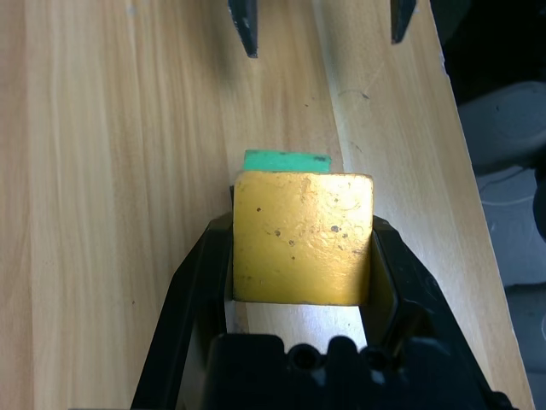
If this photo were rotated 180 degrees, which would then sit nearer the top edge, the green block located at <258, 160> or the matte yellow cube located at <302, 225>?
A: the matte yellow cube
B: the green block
A
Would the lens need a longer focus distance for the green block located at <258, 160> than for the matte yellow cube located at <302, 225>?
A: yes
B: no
A
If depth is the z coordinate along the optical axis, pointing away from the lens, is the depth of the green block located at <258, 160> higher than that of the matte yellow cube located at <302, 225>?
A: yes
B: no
A
